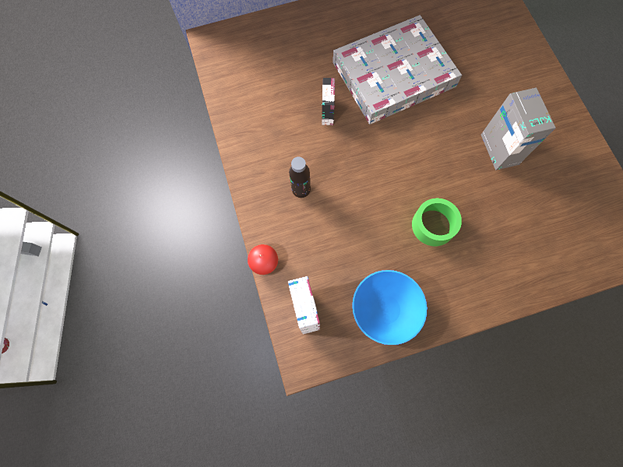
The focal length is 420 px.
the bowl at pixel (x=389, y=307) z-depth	36.2 inches
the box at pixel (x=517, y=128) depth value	34.9 inches
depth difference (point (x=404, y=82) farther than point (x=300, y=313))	11.1 inches
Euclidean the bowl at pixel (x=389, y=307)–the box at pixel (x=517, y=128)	18.4 inches
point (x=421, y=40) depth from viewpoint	42.2 inches
